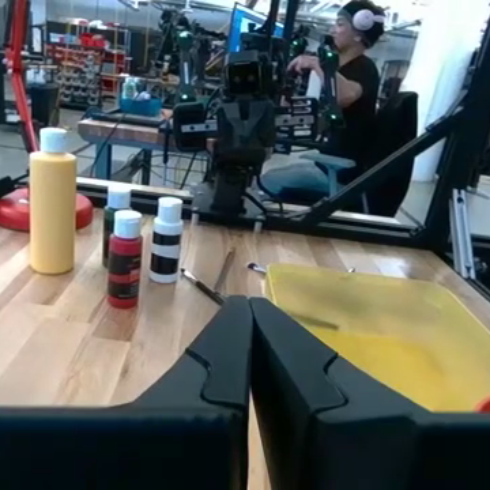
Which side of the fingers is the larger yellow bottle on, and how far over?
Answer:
Left by 0.185 m
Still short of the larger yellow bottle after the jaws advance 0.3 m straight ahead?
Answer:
Yes
